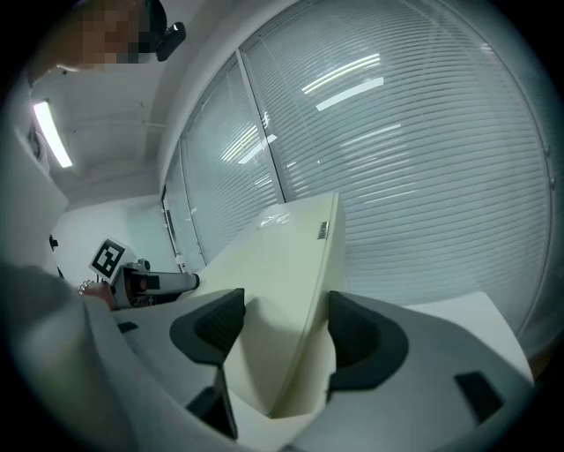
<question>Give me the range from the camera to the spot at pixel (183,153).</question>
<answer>~109.4 cm</answer>
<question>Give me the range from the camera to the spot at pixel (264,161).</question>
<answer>~54.6 cm</answer>
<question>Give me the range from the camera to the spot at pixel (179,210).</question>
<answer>~143.5 cm</answer>
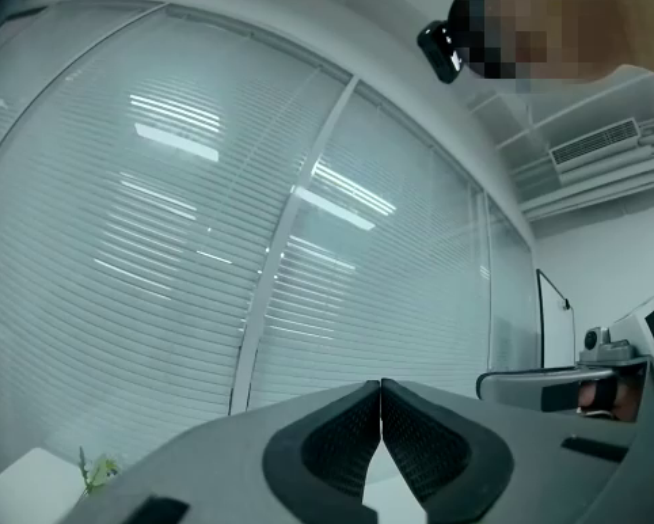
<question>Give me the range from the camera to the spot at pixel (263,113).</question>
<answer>~59.8 cm</answer>
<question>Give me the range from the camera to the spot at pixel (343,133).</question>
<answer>~72.2 cm</answer>
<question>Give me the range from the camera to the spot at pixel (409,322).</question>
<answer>~64.6 cm</answer>
